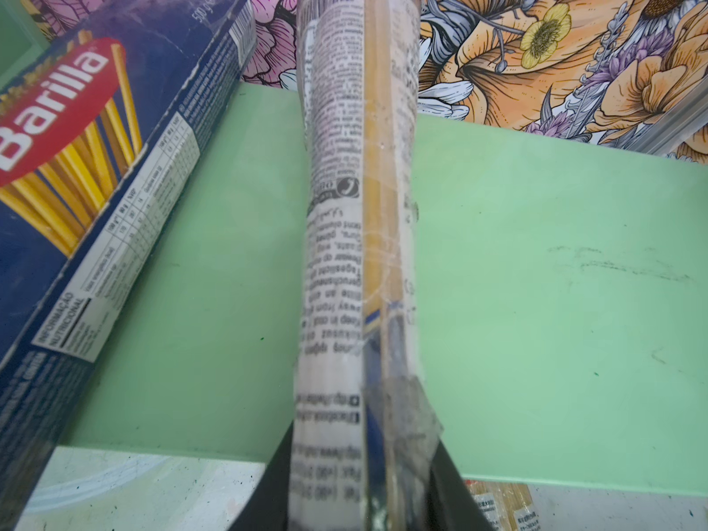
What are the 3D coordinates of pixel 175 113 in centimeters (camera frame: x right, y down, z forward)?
(-8.0, -6.3, 13.3)

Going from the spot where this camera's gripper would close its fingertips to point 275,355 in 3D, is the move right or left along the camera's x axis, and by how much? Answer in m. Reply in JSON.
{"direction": "left", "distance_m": 0.033}

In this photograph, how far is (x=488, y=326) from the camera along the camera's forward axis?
0.140m

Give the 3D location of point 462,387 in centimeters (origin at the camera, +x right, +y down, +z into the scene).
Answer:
(4.6, 4.8, 12.7)

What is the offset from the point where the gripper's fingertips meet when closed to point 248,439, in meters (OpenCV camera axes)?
(-0.039, 0.011, 0.014)

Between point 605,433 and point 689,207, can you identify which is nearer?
point 605,433

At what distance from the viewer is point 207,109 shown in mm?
152

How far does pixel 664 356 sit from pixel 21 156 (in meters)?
0.275

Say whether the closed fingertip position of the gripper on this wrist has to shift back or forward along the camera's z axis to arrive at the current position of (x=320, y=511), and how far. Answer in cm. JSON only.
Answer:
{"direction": "back", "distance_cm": 4.2}

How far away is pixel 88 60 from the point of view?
0.123 meters

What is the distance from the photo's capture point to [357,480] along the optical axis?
54 millimetres

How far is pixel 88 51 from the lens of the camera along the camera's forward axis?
0.126 meters

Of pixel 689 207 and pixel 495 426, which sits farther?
pixel 689 207

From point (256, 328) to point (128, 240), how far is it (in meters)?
0.057

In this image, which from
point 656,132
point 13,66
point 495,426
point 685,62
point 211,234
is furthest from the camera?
point 656,132

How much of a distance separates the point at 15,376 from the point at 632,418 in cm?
22.1

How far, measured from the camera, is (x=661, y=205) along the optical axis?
192 mm

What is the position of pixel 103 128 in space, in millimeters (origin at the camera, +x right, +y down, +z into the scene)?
(-93, -48, 112)

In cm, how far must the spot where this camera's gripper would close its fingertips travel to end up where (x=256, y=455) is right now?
4.1

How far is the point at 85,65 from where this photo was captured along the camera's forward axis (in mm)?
121

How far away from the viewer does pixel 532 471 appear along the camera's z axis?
0.380ft

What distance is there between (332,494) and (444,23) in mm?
395

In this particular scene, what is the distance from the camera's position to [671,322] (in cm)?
15.3

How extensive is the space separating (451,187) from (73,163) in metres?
0.171

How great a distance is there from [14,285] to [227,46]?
0.147 metres

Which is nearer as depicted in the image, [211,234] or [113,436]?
[113,436]

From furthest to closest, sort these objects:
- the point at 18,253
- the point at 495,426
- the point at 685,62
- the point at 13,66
the point at 685,62
the point at 13,66
the point at 495,426
the point at 18,253
